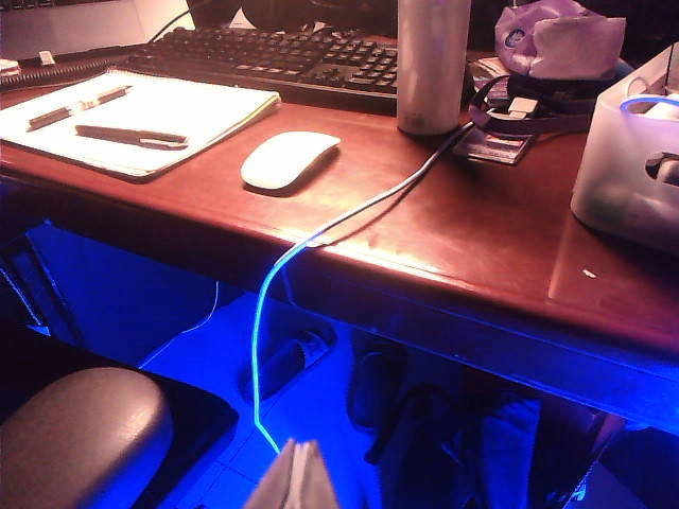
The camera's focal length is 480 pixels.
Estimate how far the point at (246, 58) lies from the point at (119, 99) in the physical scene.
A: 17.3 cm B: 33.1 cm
A
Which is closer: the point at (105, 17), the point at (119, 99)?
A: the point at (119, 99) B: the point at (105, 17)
A
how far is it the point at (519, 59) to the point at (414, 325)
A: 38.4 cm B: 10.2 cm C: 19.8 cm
A
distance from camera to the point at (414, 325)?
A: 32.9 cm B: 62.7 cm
A
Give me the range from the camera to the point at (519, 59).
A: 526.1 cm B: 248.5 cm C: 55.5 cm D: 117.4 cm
C
